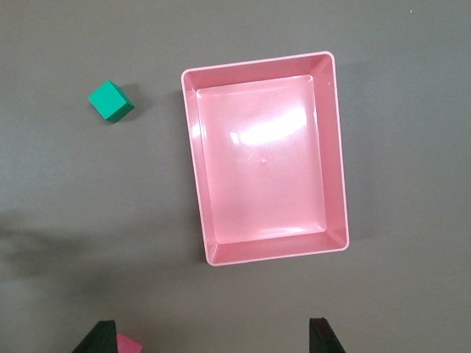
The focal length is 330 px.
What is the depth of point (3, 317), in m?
0.674
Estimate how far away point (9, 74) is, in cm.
60.5
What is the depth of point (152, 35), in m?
0.592
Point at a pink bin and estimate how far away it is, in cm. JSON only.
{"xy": [263, 123], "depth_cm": 61.1}
